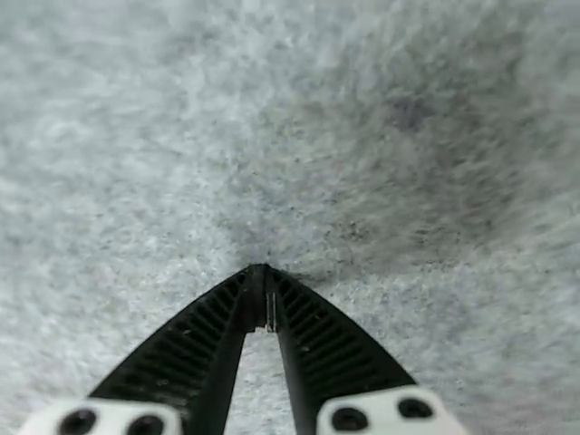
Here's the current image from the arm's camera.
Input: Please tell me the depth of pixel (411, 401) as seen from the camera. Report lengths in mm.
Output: 77 mm
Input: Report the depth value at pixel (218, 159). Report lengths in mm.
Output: 106 mm
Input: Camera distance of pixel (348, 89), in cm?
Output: 9.5 cm
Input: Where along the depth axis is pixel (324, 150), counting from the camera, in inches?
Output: 4.1 in
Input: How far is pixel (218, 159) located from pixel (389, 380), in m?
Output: 0.065 m
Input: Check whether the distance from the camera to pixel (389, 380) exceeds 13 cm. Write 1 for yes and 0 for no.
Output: 0
